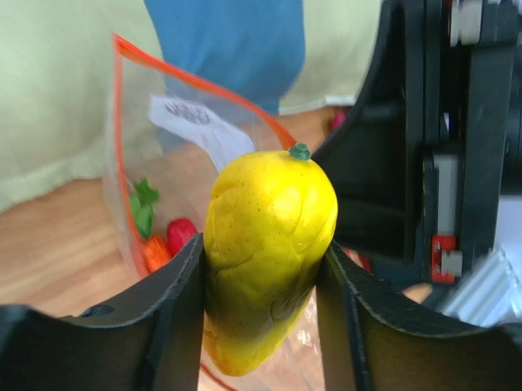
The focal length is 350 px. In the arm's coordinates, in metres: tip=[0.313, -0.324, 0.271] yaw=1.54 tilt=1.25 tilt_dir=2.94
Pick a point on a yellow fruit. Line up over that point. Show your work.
Yellow fruit: at (269, 226)
Going straight down, the gripper lands at: (264, 243)
Offset right in the picture ≈ -0.020 m
Offset up in the picture ≈ -0.005 m, ignoring height (the point only appears above the landing spot because of the viewpoint)
Picture right, in the arm's axes = (cos(yaw), sin(yaw)) = (cos(1.54), sin(1.54)) = (0.031, 1.000)
Picture up, in the arm's axes = (-sin(yaw), cos(yaw)) = (-1.000, 0.031)
Move = offset right · picture right + offset up · picture up = -0.020 · (0.031, 1.000) + (-0.005) · (-1.000, 0.031) = (0.004, -0.020) m
Target = tip + move = (0.313, -0.324) + (0.004, -0.020) = (0.317, -0.344) m
Length of the move = √(0.004² + (-0.020)²) = 0.02040 m
Lined up to begin with (within 0.02 m)? 0.02040 ≥ 0.02, so no
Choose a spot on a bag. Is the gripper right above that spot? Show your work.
Bag: at (175, 166)
Going straight down, the gripper lands at: (264, 243)
Offset right in the picture ≈ 0.012 m, ignoring height (the point only appears left of the landing spot because of the viewpoint)
Offset up in the picture ≈ 0.137 m
Picture right, in the arm's axes = (cos(yaw), sin(yaw)) = (cos(1.54), sin(1.54)) = (0.031, 1.000)
Picture up, in the arm's axes = (-sin(yaw), cos(yaw)) = (-1.000, 0.031)
Move = offset right · picture right + offset up · picture up = 0.012 · (0.031, 1.000) + 0.137 · (-1.000, 0.031) = (-0.137, 0.016) m
Target = tip + move = (0.313, -0.324) + (-0.137, 0.016) = (0.176, -0.308) m
Length of the move = √((-0.137)² + 0.016²) = 0.138 m
Lined up (within 0.02 m)? 0.138 ≥ 0.02, so no
